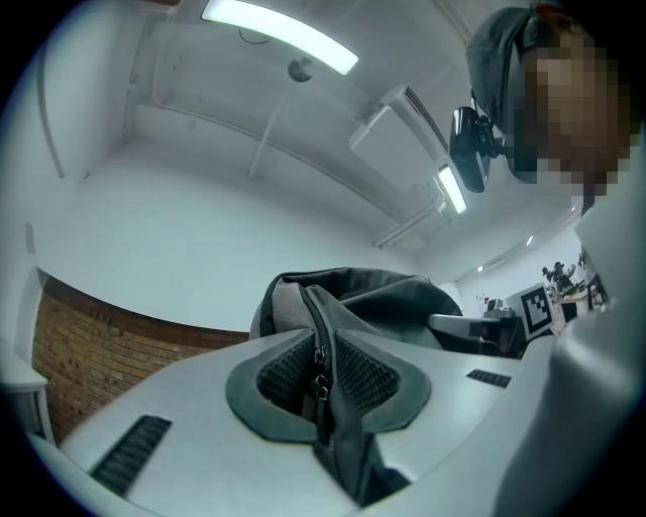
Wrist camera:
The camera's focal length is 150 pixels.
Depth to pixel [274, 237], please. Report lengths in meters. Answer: 1.387 m
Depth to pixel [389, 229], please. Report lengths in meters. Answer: 2.536 m
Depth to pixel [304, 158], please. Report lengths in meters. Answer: 1.488 m
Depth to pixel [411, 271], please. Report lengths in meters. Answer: 2.977 m
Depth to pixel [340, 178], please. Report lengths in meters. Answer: 1.739 m
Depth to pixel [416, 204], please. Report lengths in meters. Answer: 2.116 m
